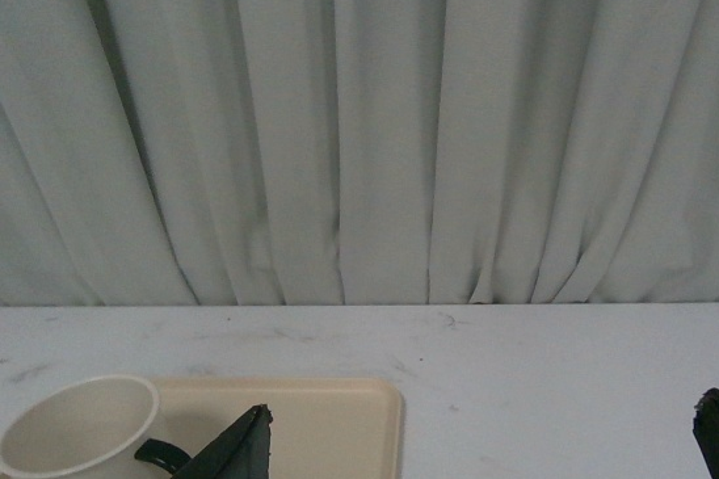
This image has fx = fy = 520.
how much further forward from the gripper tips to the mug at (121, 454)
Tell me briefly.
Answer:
Still 14.9 centimeters.
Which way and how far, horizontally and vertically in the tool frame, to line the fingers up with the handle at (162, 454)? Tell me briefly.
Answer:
Go 17.4 centimeters left and 18.7 centimeters down.
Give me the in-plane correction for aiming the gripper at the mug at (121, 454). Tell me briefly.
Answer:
19.3 centimeters left and 17.7 centimeters down, then it's aligned.
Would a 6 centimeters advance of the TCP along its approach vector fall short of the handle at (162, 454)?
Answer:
yes
